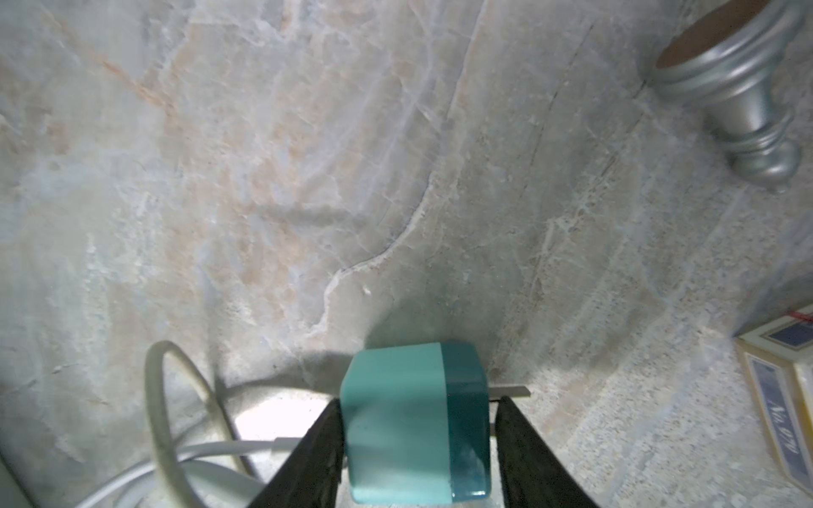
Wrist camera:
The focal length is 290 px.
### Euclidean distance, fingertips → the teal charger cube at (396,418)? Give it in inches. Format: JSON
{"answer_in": 0.5}

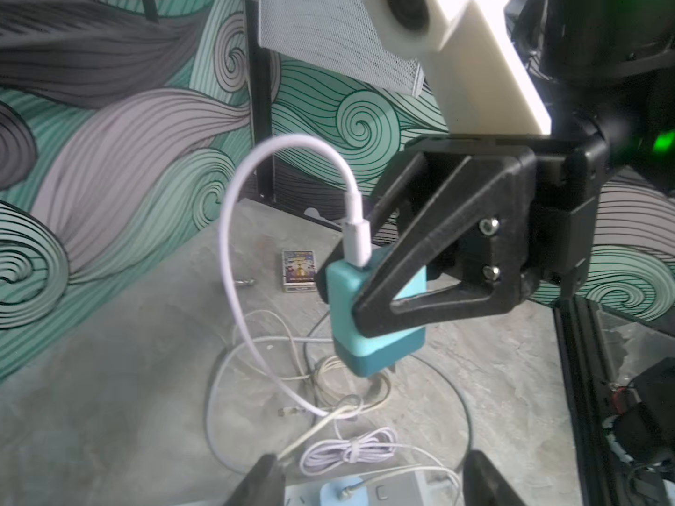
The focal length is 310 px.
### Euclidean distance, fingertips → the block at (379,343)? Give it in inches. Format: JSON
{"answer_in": 1.7}

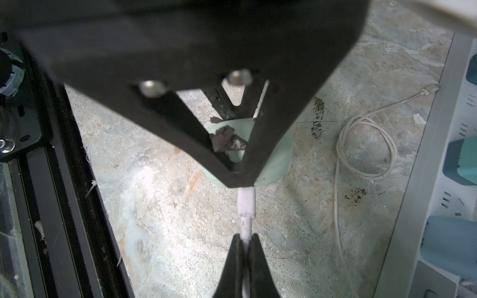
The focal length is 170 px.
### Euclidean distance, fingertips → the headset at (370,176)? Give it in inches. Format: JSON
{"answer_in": 7.0}

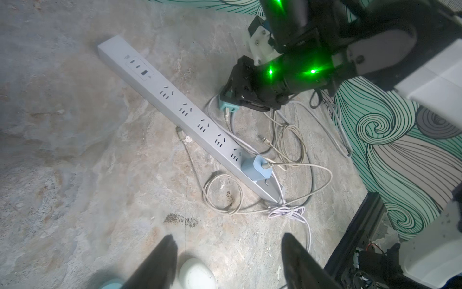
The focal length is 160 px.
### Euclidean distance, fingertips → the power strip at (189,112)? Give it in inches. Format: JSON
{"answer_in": 10.0}

